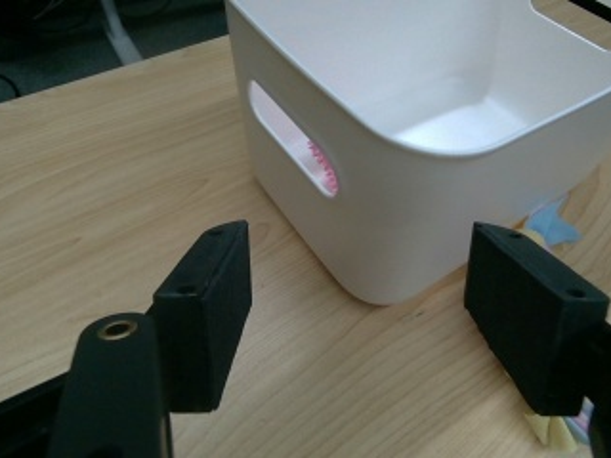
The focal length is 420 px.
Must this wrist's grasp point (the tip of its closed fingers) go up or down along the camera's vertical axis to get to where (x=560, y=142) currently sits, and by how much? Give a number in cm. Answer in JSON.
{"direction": "up", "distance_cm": 4.7}

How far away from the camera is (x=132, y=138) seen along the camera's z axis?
1.151ft

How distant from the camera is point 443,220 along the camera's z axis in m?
0.184

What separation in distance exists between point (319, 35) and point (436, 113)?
0.448ft

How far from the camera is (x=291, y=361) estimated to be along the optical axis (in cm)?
24.8

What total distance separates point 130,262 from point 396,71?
26.6cm

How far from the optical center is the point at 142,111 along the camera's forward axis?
1.213ft

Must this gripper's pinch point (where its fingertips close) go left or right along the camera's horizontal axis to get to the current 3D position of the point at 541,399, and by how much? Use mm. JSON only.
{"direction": "right", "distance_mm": 29}

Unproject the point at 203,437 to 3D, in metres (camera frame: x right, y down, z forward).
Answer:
(-0.055, 0.113, 0.224)

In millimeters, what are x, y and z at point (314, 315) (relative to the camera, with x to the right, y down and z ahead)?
(6, 55, 265)

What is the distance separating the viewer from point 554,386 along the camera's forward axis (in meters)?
0.071

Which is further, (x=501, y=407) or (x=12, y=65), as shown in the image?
(x=12, y=65)

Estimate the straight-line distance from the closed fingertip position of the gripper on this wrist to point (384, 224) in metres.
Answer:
0.077

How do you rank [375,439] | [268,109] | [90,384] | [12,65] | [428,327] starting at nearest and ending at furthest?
[90,384]
[375,439]
[428,327]
[268,109]
[12,65]

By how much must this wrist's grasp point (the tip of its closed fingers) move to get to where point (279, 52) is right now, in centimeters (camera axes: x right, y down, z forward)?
(-2.4, -8.2, 6.3)

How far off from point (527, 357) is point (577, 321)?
13 millimetres

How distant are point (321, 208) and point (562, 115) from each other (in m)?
0.118

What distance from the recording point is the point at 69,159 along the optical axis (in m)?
0.334

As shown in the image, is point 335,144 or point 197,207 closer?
point 335,144

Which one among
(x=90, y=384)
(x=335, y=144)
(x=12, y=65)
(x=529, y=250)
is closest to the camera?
(x=90, y=384)

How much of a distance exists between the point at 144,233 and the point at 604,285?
32.6cm

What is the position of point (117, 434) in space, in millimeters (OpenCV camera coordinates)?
(-22, 24, 49)

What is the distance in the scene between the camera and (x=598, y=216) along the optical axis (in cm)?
31.7

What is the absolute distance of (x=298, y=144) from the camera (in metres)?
0.336

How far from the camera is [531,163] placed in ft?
0.598

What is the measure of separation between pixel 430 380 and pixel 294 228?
0.425ft

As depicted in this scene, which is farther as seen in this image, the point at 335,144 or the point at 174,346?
the point at 335,144
